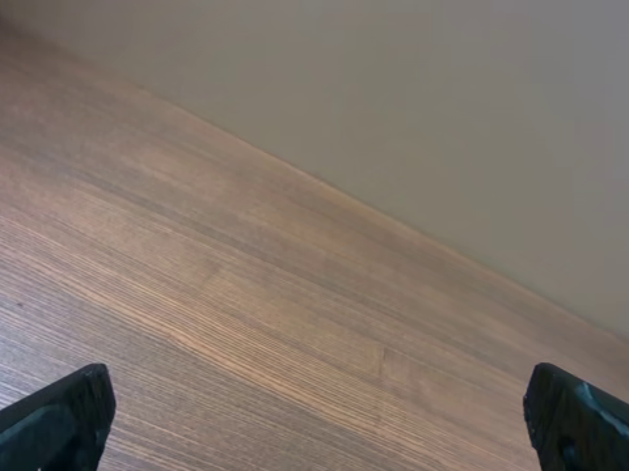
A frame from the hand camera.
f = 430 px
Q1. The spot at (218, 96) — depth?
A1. Around 60.4 cm.

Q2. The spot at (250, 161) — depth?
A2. Around 57.9 cm.

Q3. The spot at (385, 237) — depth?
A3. Around 57.5 cm.

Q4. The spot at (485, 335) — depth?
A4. Around 48.4 cm.

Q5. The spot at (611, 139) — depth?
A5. Around 53.4 cm.

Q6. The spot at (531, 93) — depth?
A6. Around 52.7 cm.

